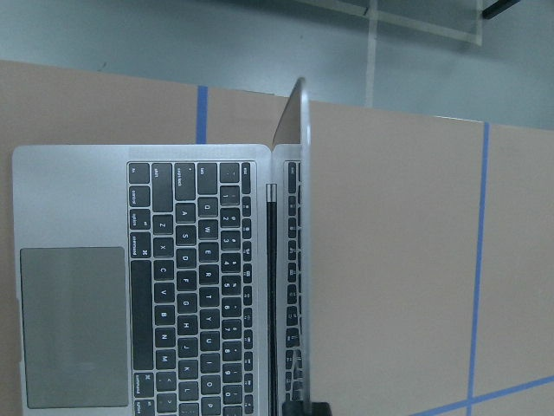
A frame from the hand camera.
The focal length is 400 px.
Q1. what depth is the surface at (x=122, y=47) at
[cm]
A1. Depth: 126.7 cm.

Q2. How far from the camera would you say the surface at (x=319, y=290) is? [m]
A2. It's 0.473 m away.

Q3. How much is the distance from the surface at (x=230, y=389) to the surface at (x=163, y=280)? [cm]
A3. That's roughly 12.0 cm.

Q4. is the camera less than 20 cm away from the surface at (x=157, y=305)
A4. No.

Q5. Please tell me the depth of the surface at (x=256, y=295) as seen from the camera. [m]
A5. It's 0.374 m away.

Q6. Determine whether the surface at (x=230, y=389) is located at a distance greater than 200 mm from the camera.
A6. Yes.

